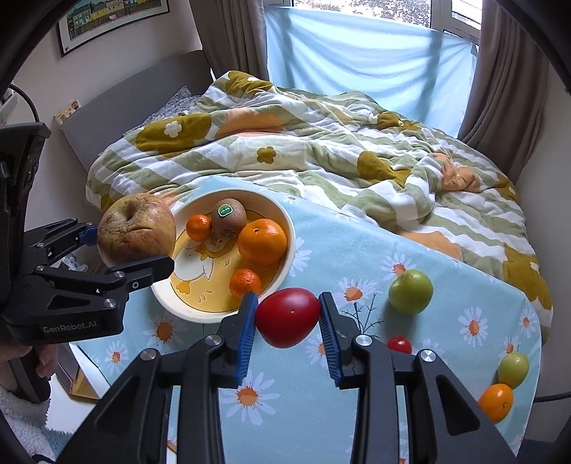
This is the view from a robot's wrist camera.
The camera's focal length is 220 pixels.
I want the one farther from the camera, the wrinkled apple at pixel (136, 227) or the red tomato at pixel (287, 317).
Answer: The wrinkled apple.
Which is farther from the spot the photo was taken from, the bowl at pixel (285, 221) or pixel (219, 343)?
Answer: The bowl at pixel (285, 221).
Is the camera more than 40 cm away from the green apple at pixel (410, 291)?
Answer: No.
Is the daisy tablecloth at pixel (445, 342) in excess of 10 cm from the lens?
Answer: Yes.
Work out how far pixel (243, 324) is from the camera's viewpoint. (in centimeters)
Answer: Around 9.0 cm.
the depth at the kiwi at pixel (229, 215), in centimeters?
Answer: Around 27.8 cm.
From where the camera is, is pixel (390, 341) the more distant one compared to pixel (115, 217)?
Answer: Yes.
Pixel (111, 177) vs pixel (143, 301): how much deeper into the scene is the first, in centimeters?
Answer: Around 41.3 cm.
